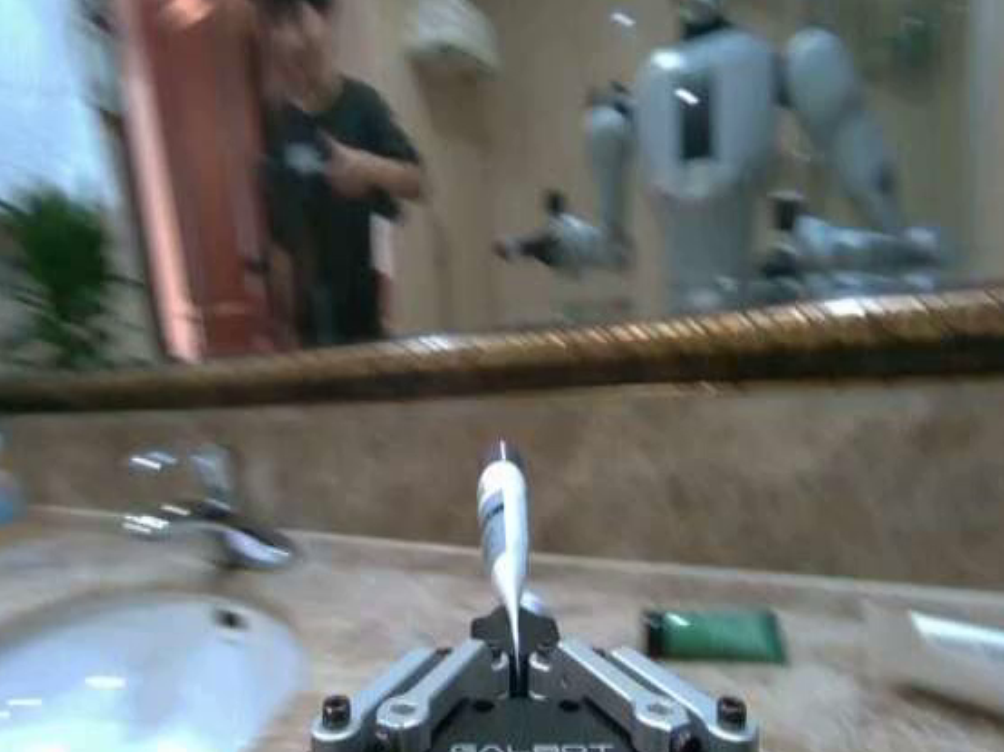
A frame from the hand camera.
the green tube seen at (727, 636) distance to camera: 43 centimetres.
